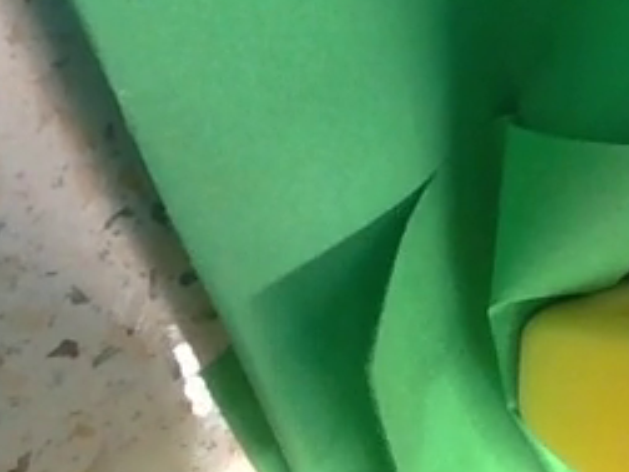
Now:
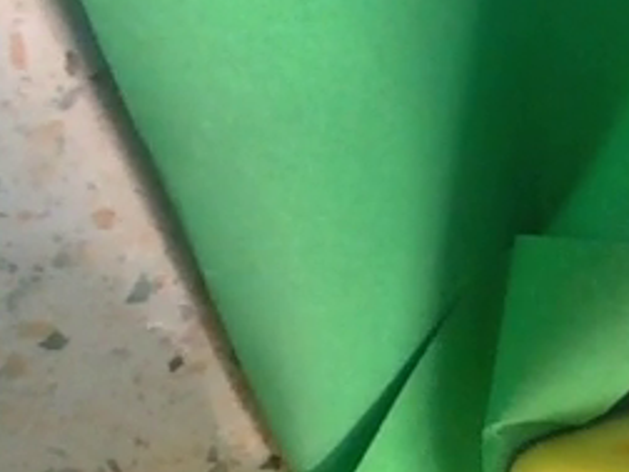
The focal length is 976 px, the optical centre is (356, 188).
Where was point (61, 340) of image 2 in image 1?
out of view
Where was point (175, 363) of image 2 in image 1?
out of view
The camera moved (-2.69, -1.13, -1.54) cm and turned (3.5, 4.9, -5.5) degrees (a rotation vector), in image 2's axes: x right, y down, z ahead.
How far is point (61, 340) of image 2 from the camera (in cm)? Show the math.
In image 1: out of view, so can't triangulate
Estimated depth ≈ 8.1 cm
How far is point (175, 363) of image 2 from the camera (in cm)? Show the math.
In image 1: out of view, so can't triangulate
Estimated depth ≈ 9.0 cm
